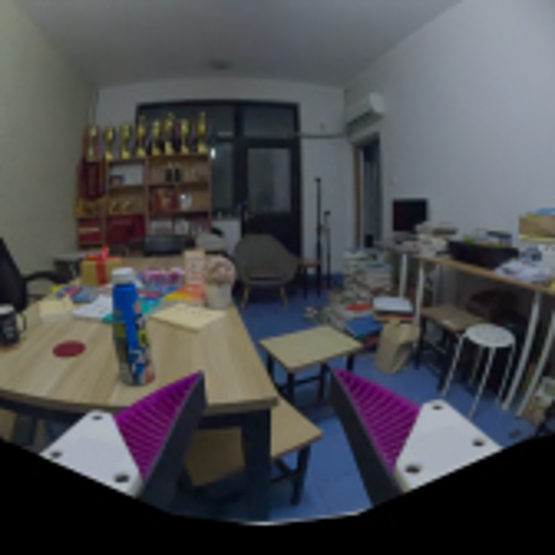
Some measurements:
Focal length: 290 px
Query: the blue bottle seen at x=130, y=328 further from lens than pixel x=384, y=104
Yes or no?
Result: no
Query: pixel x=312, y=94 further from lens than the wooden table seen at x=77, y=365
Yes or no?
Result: yes
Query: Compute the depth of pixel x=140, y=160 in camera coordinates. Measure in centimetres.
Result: 314.1 cm.
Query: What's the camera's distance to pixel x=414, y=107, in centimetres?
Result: About 229.3 cm.
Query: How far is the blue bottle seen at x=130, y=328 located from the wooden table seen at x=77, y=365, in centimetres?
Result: approx 21.9 cm
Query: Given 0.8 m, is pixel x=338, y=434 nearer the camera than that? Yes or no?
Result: no
